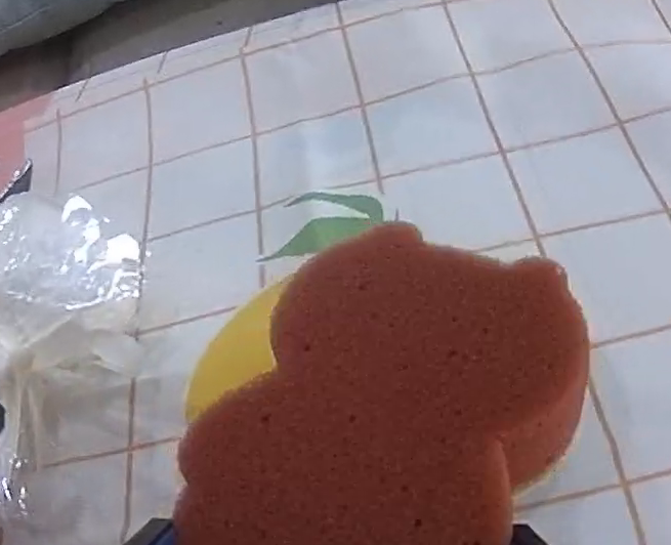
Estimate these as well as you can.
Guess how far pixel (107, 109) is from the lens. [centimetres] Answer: 36.8
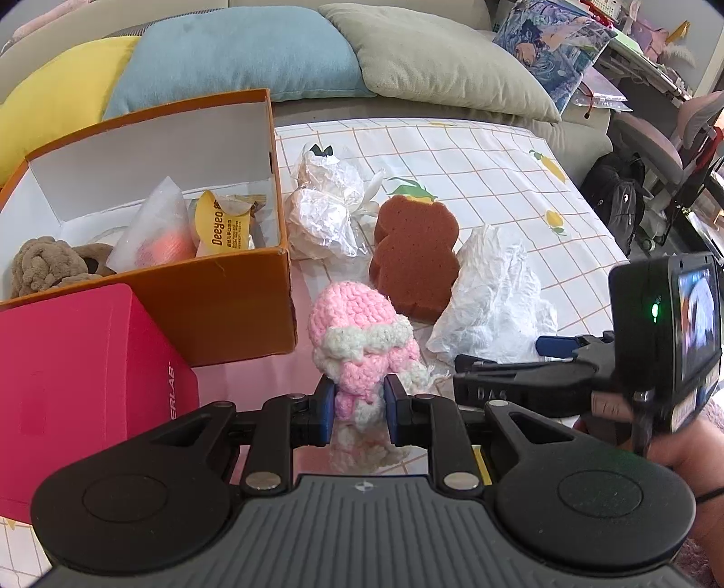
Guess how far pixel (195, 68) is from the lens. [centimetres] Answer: 36.3
